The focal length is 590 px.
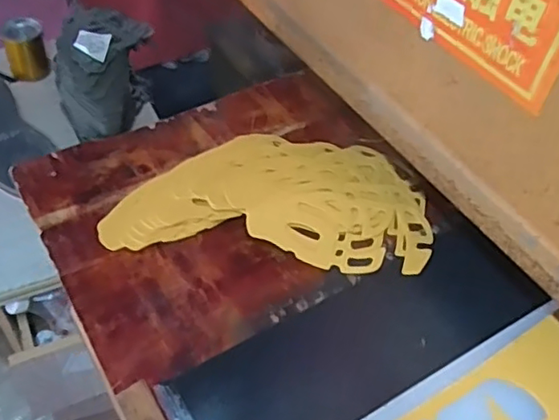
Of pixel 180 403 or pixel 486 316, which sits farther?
pixel 486 316

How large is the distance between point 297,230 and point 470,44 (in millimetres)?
284

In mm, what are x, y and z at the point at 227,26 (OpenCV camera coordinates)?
(-89, -316, 1019)

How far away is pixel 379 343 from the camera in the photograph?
649 mm

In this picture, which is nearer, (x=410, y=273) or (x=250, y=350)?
(x=250, y=350)

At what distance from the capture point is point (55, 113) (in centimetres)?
109.8

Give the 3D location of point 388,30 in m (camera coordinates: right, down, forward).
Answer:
(0.125, -0.206, 0.683)

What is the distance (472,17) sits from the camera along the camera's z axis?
22.72 inches

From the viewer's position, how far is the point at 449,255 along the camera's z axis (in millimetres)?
726

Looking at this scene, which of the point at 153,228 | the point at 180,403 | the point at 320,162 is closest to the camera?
the point at 180,403

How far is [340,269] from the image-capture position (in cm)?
70.8

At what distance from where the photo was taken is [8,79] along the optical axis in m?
1.08

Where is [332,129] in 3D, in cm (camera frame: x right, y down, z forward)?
(7.9, -12.1, 88.6)

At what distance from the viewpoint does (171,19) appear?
189.0cm

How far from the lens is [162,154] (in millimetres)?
817

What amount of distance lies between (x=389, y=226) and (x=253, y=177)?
0.18m

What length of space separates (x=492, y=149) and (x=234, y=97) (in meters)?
0.42

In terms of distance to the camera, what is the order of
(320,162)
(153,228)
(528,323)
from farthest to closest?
(320,162) > (153,228) > (528,323)

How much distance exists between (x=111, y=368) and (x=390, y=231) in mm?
367

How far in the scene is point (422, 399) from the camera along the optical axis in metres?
0.56

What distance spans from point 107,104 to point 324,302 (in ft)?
1.59

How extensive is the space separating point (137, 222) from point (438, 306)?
1.204 feet

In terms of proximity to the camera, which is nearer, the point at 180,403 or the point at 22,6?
the point at 180,403
